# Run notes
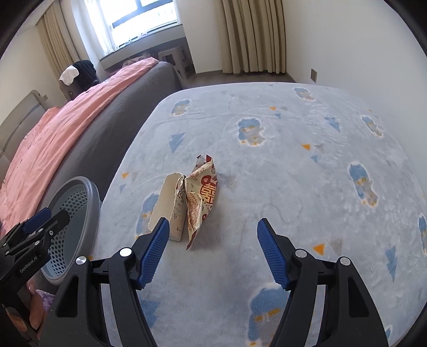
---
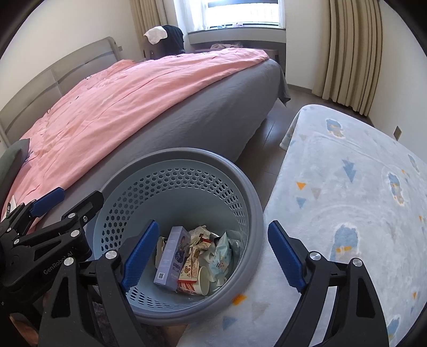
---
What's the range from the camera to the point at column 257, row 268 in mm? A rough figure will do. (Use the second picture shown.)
It's 155 mm away.
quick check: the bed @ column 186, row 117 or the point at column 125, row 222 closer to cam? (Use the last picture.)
The point at column 125, row 222 is in front.
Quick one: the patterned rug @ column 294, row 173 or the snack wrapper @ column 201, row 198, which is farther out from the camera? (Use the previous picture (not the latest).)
The patterned rug, by depth.
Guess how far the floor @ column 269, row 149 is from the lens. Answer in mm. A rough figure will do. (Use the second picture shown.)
Somewhere near 965 mm.
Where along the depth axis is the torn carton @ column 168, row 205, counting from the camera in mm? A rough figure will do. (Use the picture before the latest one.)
I'd say 187 mm.
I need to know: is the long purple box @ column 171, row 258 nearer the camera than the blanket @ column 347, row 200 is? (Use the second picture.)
no
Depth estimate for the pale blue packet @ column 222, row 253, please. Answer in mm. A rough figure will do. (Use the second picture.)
It's about 338 mm away.
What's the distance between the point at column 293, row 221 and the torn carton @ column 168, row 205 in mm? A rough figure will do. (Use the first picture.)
About 155 mm, straight-line.
